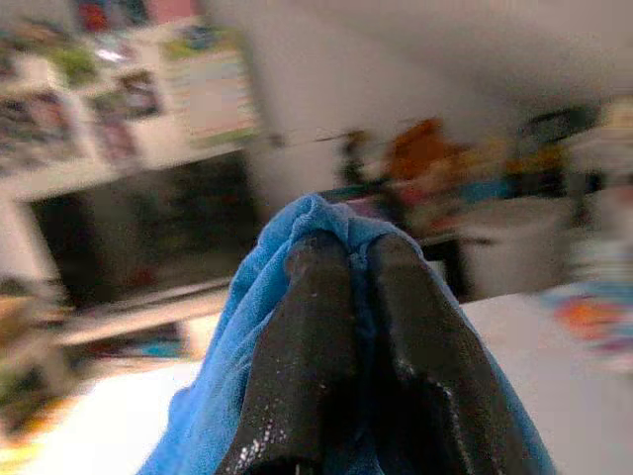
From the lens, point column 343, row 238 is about 3.7 inches away.
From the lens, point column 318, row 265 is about 3.0 inches away.
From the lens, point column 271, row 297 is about 3.7 inches away.
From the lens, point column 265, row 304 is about 3.6 inches away.
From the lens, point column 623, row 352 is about 39.7 inches away.
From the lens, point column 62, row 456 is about 21.1 inches away.
